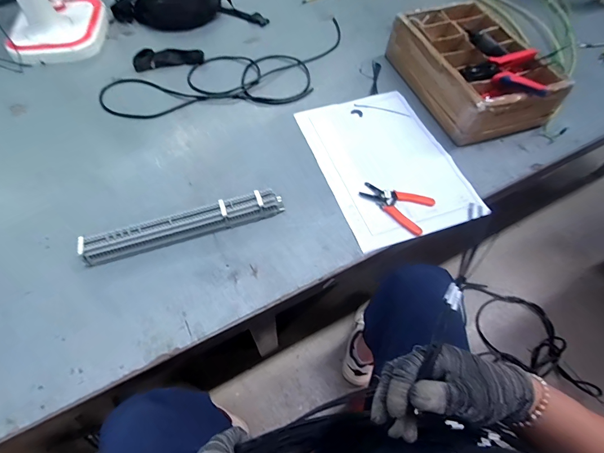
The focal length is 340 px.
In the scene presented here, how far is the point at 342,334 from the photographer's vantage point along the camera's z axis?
1.036 meters

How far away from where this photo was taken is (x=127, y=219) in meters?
0.718

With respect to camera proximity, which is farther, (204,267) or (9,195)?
(9,195)

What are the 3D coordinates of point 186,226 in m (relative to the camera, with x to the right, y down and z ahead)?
(-0.222, -0.001, 0.653)

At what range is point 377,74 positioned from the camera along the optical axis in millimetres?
1023

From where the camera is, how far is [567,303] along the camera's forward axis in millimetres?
1238

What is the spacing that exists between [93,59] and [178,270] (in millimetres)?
775

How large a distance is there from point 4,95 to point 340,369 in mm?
1195

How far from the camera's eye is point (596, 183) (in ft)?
4.536

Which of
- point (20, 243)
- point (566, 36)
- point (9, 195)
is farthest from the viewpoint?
point (566, 36)

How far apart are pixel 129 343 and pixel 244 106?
63.4cm

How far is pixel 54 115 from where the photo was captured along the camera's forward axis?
0.882m

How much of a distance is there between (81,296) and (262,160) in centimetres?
45.6

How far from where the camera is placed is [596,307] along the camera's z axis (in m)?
1.216

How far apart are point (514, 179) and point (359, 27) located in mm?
720

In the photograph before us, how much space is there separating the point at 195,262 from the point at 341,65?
2.400 ft

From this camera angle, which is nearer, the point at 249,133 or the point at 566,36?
the point at 249,133

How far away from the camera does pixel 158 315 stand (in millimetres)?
597

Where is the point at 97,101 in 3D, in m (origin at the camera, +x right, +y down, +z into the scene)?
(-0.545, -0.332, 0.906)

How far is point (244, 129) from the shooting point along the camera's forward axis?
2.836ft

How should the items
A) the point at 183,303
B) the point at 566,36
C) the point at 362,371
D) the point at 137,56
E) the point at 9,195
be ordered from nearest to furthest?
the point at 183,303 → the point at 9,195 → the point at 362,371 → the point at 137,56 → the point at 566,36

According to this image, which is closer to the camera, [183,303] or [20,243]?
[183,303]

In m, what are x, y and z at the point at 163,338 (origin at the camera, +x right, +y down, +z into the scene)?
(-0.235, 0.189, 0.579)
